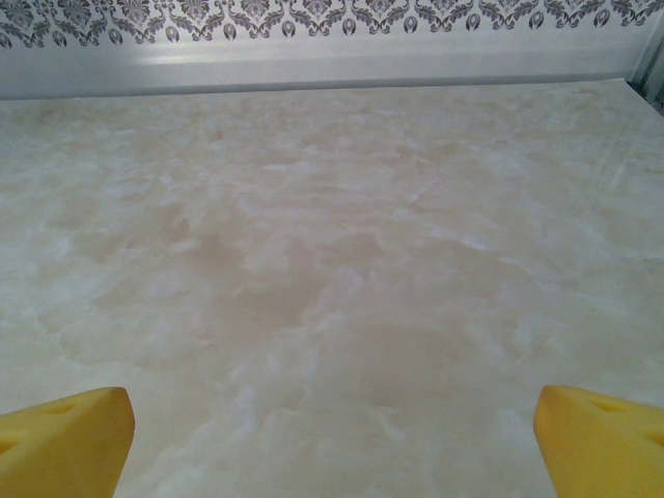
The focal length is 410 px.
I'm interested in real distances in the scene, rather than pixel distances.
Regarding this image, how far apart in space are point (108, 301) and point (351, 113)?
247 millimetres

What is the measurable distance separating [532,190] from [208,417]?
24.2cm

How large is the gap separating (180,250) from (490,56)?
35.9 cm

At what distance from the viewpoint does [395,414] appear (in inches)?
6.86

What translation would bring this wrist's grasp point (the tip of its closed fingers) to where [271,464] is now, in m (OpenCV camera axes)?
(-0.025, 0.049, 0.069)

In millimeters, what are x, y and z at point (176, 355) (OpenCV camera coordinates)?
(-76, 50, 199)

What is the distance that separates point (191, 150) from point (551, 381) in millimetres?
295

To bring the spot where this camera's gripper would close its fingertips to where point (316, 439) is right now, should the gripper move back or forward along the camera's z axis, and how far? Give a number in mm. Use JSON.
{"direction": "forward", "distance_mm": 75}

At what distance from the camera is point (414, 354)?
194 millimetres

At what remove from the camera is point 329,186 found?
288mm

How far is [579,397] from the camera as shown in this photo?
0.267 ft

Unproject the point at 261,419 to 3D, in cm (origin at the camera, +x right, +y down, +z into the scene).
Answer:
(-3.0, 7.2, 17.5)

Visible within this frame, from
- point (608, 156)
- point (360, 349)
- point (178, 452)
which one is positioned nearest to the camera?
point (178, 452)

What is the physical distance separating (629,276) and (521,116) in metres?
0.18

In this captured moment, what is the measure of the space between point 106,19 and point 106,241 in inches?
10.95

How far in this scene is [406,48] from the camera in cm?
40.9

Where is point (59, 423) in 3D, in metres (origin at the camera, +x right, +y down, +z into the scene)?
(-0.049, 0.031, 0.073)

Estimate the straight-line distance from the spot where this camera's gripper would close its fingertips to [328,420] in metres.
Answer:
0.09

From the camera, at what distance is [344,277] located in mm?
229

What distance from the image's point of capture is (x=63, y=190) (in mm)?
302

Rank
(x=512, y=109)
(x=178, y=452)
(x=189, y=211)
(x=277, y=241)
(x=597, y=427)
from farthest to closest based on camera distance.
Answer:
(x=512, y=109) → (x=189, y=211) → (x=277, y=241) → (x=178, y=452) → (x=597, y=427)

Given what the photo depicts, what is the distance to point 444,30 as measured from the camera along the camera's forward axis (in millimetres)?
397

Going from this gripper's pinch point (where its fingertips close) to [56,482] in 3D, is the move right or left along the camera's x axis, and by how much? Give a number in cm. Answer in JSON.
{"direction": "left", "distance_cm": 4.8}

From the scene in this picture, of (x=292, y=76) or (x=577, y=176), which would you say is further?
(x=292, y=76)

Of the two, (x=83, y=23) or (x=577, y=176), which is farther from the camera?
(x=83, y=23)

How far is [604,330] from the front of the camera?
19.8 cm

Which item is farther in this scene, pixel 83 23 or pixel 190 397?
pixel 83 23
